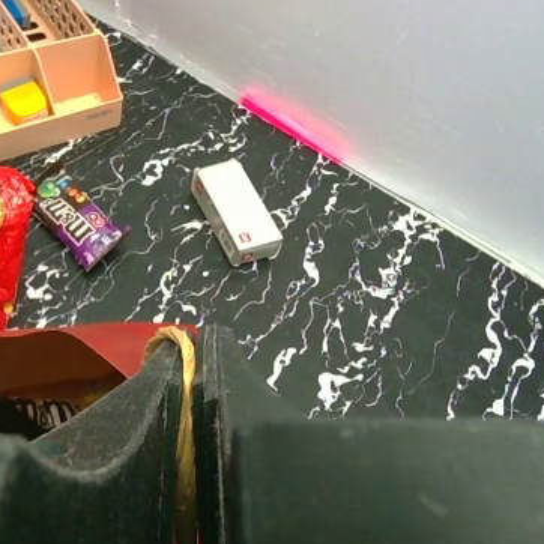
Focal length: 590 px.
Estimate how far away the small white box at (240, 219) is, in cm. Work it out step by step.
Real span ≈ 11.9 cm
Edges: (211, 167), (261, 258)
Span in pixels = √((261 - 211)² + (258 - 167)²) = 104 px
Depth = focal length · real span / span in pixels = 590 · 11.9 / 104 = 67.5 cm
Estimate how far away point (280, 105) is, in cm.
78.3
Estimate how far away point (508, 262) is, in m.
0.733
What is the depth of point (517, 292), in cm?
70.9
